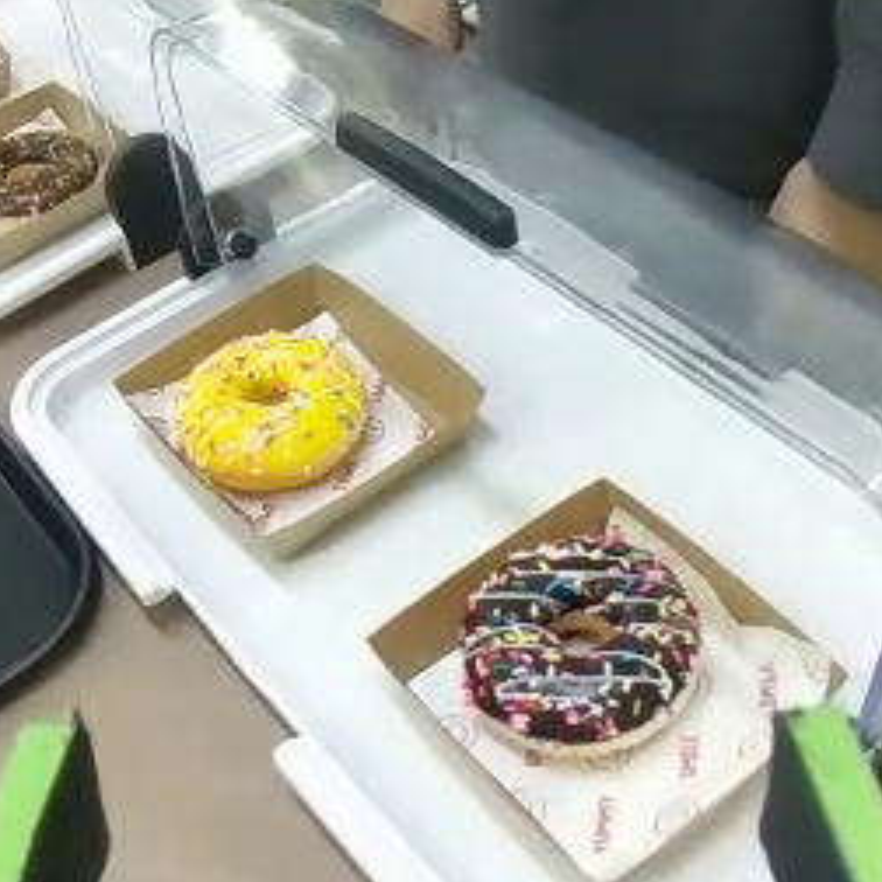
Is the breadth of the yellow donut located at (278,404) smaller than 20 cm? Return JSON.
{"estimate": true}
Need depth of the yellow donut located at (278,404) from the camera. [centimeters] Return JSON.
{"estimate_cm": 60.1}
